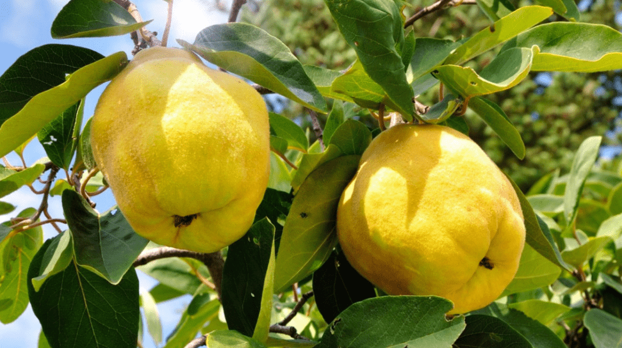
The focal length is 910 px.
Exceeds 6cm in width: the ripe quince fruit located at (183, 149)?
Yep
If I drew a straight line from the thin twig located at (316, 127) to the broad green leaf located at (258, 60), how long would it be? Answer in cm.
15.6
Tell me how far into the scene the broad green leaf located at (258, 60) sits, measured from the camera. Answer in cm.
42.1
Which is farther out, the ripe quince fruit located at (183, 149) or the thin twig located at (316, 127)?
thin twig
